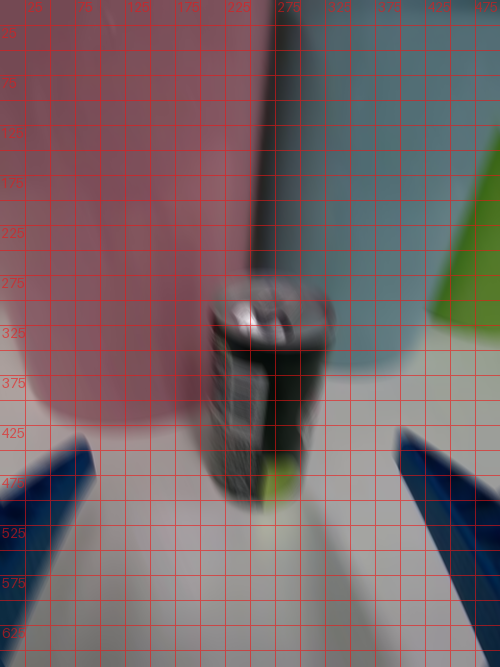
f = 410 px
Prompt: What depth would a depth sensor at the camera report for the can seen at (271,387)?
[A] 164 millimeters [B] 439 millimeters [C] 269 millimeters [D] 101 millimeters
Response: A

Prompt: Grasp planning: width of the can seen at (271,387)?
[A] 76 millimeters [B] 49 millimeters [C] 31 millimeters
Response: B

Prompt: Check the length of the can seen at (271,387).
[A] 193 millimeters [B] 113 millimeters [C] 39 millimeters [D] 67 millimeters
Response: B

